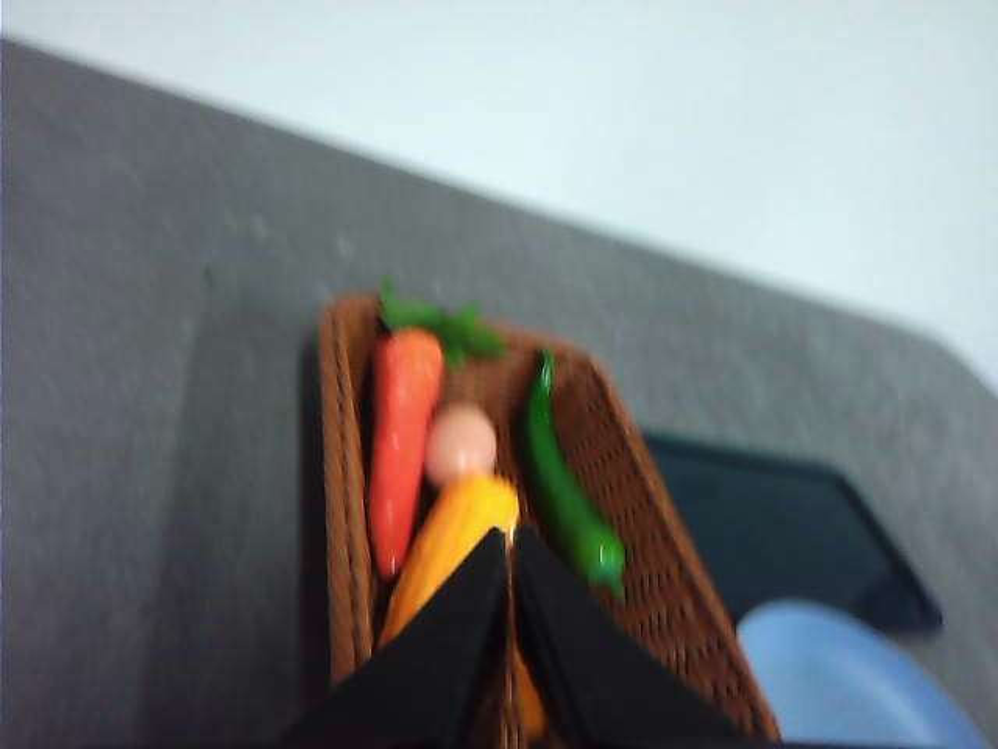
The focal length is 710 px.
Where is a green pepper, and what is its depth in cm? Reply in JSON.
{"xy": [566, 498], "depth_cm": 41.6}
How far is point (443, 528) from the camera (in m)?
0.338
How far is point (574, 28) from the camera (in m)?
0.690
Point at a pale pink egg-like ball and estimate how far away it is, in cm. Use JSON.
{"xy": [460, 443], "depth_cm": 39.3}
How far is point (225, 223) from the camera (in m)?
0.537
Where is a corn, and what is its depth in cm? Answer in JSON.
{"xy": [449, 537], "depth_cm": 33.2}
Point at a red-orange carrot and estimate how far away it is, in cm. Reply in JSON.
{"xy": [401, 443], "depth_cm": 37.6}
